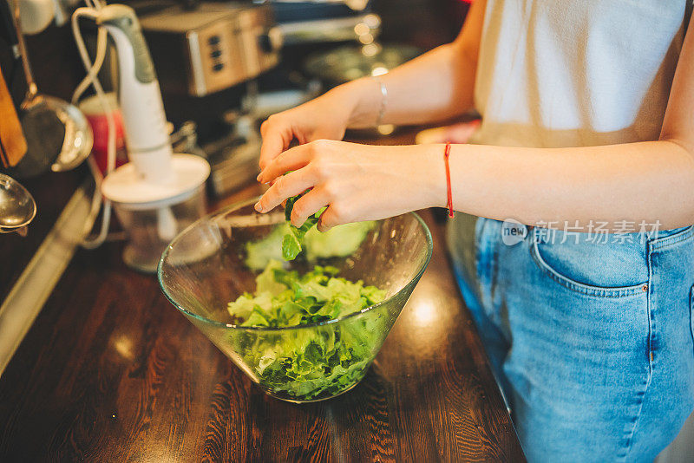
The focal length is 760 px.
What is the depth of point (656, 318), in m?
0.750
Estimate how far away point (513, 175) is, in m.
0.646
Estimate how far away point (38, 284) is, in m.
0.873
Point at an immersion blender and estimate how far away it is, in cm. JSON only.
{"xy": [151, 158], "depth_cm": 92.2}
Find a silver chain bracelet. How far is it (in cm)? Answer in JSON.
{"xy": [383, 100], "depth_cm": 87.5}
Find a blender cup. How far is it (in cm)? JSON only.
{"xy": [156, 207], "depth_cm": 91.8}
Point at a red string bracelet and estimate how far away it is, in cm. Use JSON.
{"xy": [448, 179], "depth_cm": 64.0}
